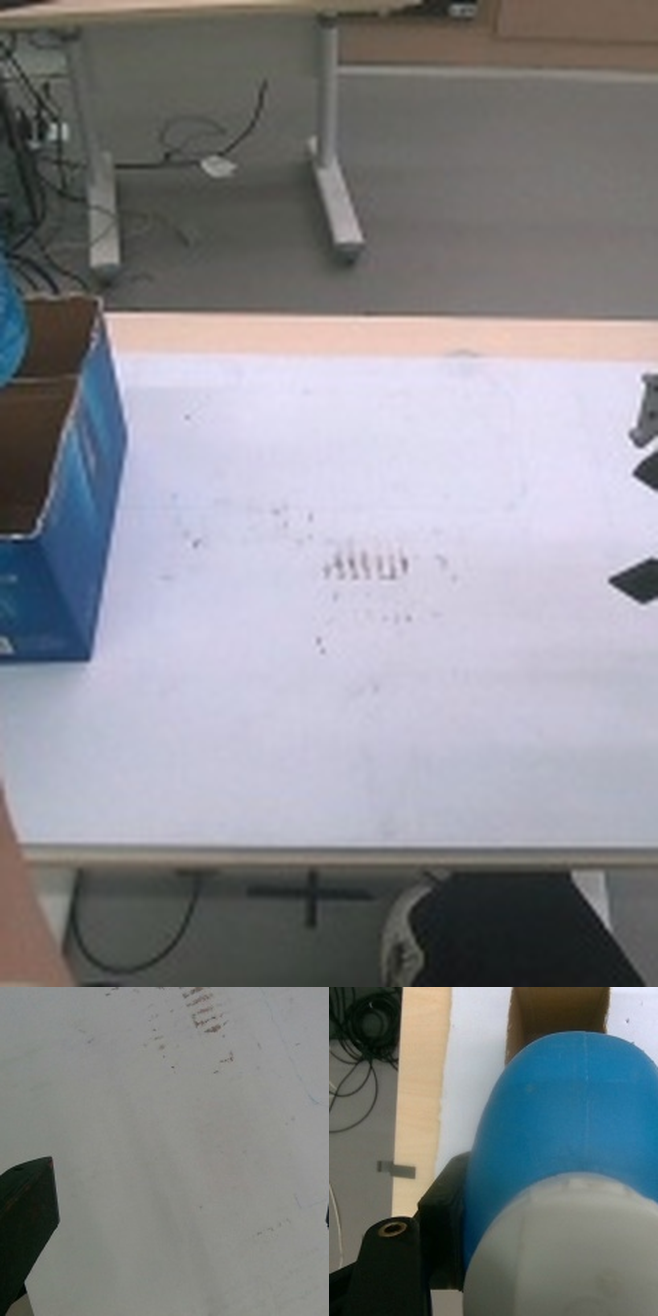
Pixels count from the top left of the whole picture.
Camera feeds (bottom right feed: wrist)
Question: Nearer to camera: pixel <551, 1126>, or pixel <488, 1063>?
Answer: Pixel <551, 1126>

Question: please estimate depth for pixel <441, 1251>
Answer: Roughly 7.6 centimetres

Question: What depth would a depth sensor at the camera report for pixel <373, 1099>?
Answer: Roughly 125.6 centimetres

